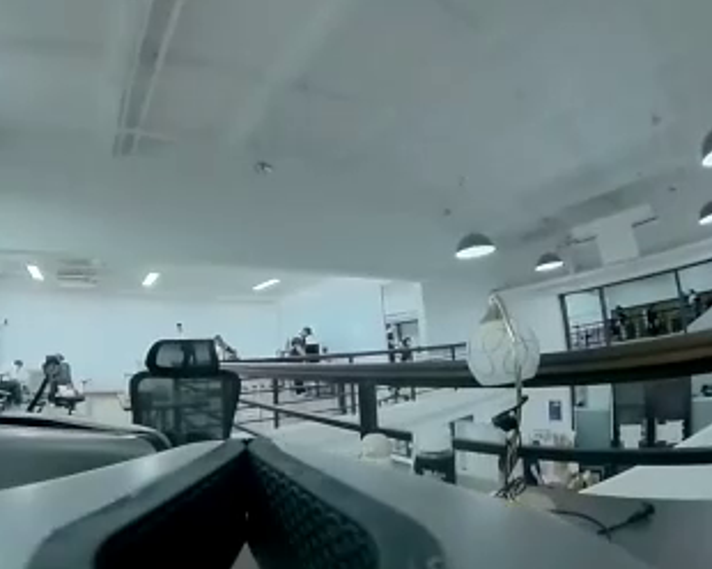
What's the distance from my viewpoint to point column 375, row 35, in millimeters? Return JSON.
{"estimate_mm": 2532}
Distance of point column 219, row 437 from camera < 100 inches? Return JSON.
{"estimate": true}
